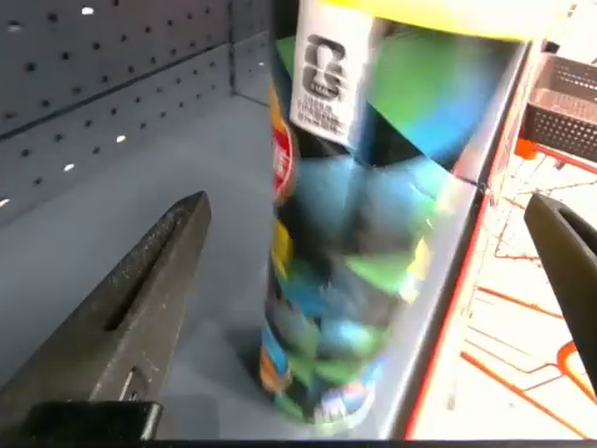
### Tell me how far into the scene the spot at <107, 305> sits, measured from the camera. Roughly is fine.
0.08 metres

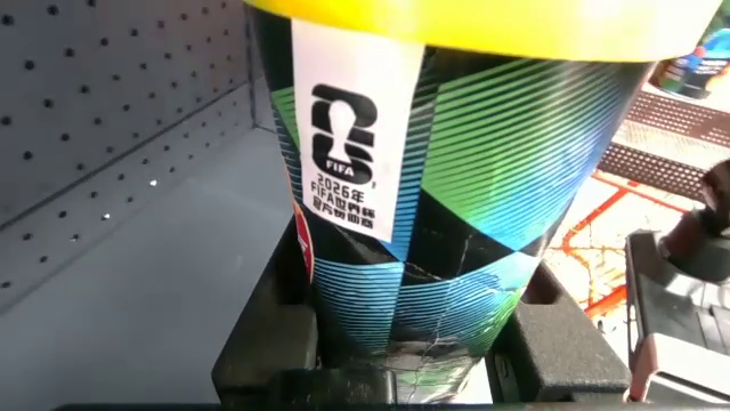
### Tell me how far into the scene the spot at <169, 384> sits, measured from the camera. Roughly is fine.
0.21 metres

